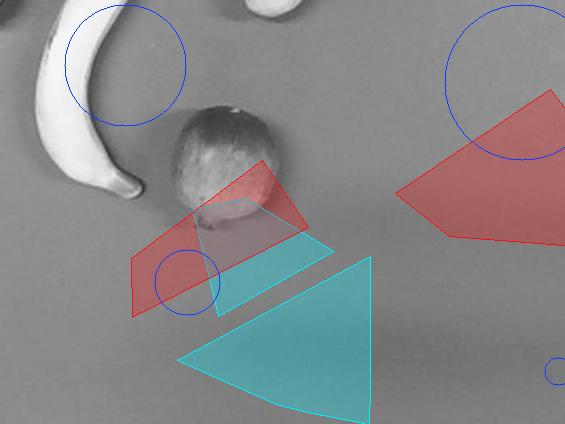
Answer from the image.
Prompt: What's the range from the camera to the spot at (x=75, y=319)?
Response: The distance between the lens and the spot at (x=75, y=319) is 62.7 cm.

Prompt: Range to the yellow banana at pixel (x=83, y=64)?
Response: The photo places the yellow banana at pixel (x=83, y=64) at a depth of 56.6 cm.

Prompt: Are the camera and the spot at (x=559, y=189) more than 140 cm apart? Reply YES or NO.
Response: NO

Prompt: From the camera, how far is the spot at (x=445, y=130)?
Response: From the lens, the spot at (x=445, y=130) is about 64.3 cm away.

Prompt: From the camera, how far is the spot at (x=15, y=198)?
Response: The z-distance from the camera to the spot at (x=15, y=198) is 60.7 cm.

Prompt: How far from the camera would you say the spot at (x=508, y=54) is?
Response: Looking through the camera, the spot at (x=508, y=54) is about 64.1 cm away.

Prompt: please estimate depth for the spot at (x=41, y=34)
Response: The distance between the lens and the spot at (x=41, y=34) is 59.2 cm.

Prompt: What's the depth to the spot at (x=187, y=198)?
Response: Measured from the camera, the spot at (x=187, y=198) is 57.0 cm away.

